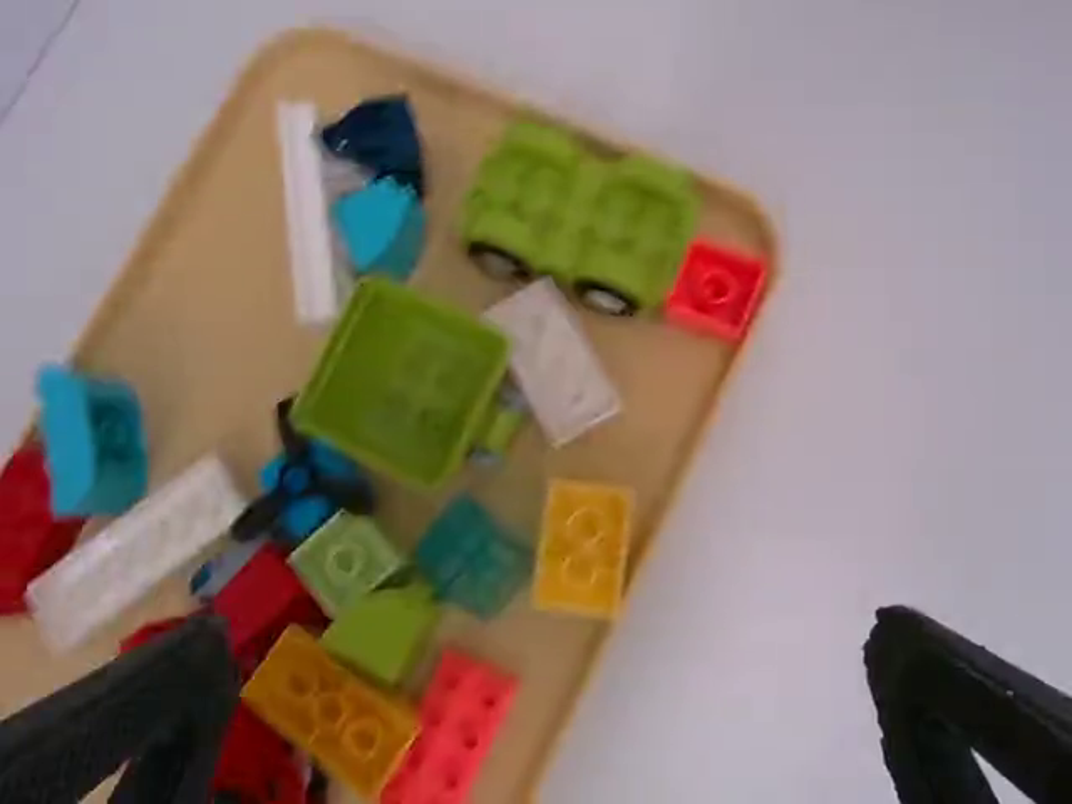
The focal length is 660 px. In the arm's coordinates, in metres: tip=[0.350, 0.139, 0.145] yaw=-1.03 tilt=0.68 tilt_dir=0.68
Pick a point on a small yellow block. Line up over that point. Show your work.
Small yellow block: at (585, 546)
Going straight down, the gripper lands at: (597, 588)
Gap right in the picture ≈ -0.005 m
Gap up in the picture ≈ 0.016 m
Picture right, in the arm's axes = (cos(yaw), sin(yaw)) = (cos(-1.03), sin(-1.03)) = (0.515, -0.857)
Picture up, in the arm's axes = (-sin(yaw), cos(yaw)) = (0.857, 0.515)
Move = gap right × picture right + gap up × picture up = -0.005 × (0.515, -0.857) + 0.016 × (0.857, 0.515) = (0.011, 0.013) m
New position = tip + move = (0.350, 0.139) + (0.011, 0.013) = (0.361, 0.152) m
Length of the move = √(0.011² + 0.013²) = 0.017 m
Already lined up (within 0.02 m)? 0.017 < 0.02, so yes
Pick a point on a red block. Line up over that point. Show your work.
Red block: at (719, 290)
Going straight down, the gripper lands at: (597, 588)
Gap right in the picture ≈ 0.051 m
Gap up in the picture ≈ 0.115 m
Picture right, in the arm's axes = (cos(yaw), sin(yaw)) = (cos(-1.03), sin(-1.03)) = (0.515, -0.857)
Picture up, in the arm's axes = (-sin(yaw), cos(yaw)) = (0.857, 0.515)
Move = gap right × picture right + gap up × picture up = 0.051 × (0.515, -0.857) + 0.115 × (0.857, 0.515) = (0.125, 0.016) m
New position = tip + move = (0.350, 0.139) + (0.125, 0.016) = (0.475, 0.155) m
Length of the move = √(0.125² + 0.016²) = 0.126 m
Already lined up (within 0.02 m)? 0.126 ≥ 0.02, so no
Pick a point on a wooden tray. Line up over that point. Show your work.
Wooden tray: at (203, 327)
Going straight down, the gripper lands at: (597, 588)
Gap right in the picture ≈ -0.180 m
Gap up in the picture ≈ 0.115 m
Picture right, in the arm's axes = (cos(yaw), sin(yaw)) = (cos(-1.03), sin(-1.03)) = (0.515, -0.857)
Picture up, in the arm's axes = (-sin(yaw), cos(yaw)) = (0.857, 0.515)
Move = gap right × picture right + gap up × picture up = -0.180 × (0.515, -0.857) + 0.115 × (0.857, 0.515) = (0.006, 0.213) m
New position = tip + move = (0.350, 0.139) + (0.006, 0.213) = (0.356, 0.352) m
Length of the move = √(0.006² + 0.213²) = 0.213 m
Already lined up (within 0.02 m)? 0.213 ≥ 0.02, so no
